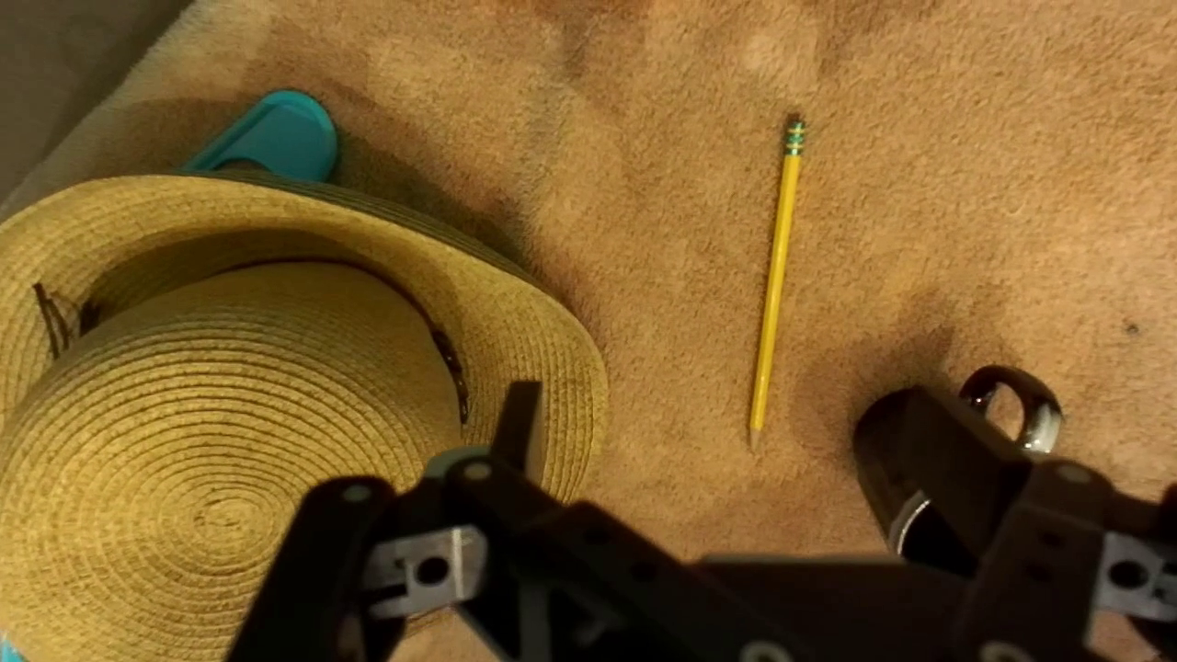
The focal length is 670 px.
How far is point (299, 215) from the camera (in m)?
0.292
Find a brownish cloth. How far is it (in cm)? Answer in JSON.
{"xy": [965, 211], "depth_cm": 31.3}
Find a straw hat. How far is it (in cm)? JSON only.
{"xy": [222, 415], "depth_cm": 23.6}
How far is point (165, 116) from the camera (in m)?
0.318
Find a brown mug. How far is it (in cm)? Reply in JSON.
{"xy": [880, 450], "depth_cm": 32.0}
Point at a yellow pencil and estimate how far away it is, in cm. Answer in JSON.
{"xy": [775, 294], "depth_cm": 32.8}
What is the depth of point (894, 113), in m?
0.298
